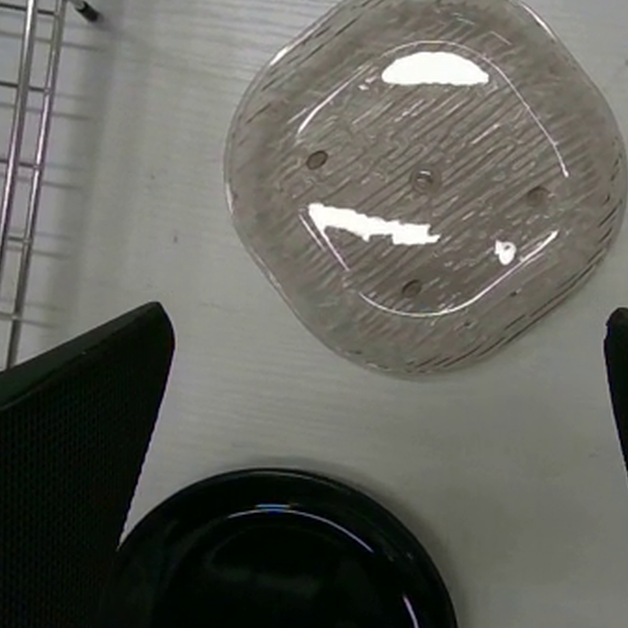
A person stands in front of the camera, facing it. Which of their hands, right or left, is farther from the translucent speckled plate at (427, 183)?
right
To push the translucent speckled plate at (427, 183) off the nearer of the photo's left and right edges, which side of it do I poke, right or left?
left
